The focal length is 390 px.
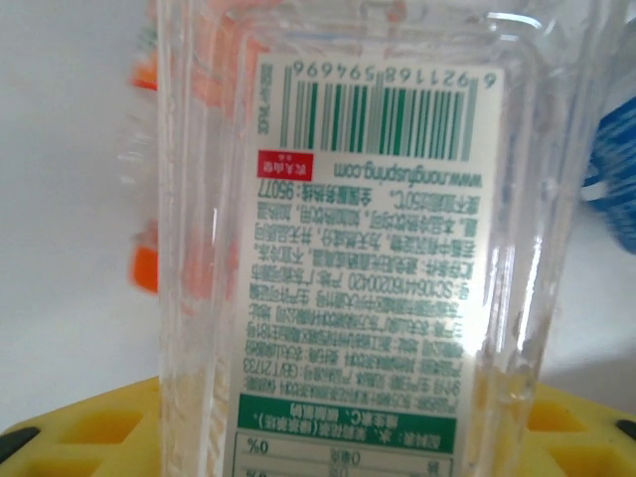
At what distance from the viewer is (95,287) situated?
0.193 meters

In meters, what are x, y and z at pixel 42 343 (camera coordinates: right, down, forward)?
(-0.142, 0.054, 0.198)

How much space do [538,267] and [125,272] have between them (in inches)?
7.47

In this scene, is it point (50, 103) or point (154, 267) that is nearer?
point (154, 267)

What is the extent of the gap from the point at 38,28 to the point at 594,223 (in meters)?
0.276

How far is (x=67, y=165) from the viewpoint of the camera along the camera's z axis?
193 millimetres

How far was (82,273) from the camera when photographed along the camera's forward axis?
194mm

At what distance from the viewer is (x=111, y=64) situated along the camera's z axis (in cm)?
18.9

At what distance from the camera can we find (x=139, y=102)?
18.8 centimetres

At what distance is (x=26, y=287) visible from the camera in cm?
19.8

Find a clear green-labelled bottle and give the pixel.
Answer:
(378,248)

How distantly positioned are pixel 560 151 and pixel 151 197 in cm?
18.2

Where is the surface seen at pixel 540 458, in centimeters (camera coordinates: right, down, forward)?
(3.1, 3.1, 5.5)

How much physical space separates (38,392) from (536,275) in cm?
24.7

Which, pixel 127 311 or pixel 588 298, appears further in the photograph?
pixel 127 311

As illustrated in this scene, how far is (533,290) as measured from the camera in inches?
6.50

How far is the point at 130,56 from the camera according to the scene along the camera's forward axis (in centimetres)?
18.8

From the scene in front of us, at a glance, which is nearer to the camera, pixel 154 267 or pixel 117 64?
pixel 154 267
